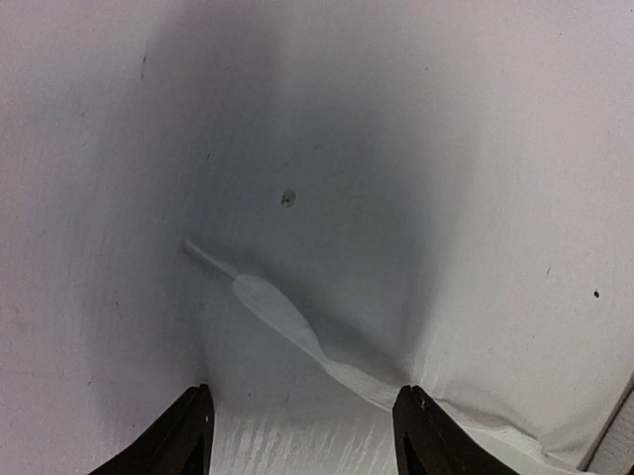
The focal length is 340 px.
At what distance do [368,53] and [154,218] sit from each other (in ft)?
0.27

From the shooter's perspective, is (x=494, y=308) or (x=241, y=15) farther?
(x=494, y=308)

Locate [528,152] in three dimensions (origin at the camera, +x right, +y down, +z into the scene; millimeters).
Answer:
(85, -30, 109)

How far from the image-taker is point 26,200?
8.2cm

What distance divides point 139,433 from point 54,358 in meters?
0.04

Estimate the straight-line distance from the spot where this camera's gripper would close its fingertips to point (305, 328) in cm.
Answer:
2.3

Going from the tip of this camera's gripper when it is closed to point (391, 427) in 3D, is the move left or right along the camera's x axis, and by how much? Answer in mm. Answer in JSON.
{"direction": "right", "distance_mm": 30}

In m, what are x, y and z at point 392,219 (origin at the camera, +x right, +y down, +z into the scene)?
(0.026, -0.004, 0.101)

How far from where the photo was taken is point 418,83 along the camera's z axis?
100 millimetres

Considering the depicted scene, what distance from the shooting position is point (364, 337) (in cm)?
10.2

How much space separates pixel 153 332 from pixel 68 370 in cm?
3.8

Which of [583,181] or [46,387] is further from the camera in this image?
[583,181]

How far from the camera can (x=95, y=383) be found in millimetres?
89

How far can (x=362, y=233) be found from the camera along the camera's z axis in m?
0.10

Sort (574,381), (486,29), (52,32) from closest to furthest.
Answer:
(52,32), (486,29), (574,381)

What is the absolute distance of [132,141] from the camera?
0.09m

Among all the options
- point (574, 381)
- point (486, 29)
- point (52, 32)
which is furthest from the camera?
point (574, 381)

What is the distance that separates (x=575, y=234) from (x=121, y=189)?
175mm

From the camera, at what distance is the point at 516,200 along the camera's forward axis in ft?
0.36

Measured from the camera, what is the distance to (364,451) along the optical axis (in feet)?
0.35

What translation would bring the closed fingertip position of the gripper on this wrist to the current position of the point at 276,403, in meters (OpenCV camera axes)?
(-0.011, 0.004, 0.005)

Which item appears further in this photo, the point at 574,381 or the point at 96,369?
the point at 574,381

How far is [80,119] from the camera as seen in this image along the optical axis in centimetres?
8.4

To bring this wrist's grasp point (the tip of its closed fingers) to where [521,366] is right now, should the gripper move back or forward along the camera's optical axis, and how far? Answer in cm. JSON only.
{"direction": "forward", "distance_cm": 2.2}

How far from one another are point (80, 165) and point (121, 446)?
3.82 inches

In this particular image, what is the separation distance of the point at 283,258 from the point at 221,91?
2.06 inches

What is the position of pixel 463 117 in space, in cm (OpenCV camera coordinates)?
(5.3, -3.9, 10.3)
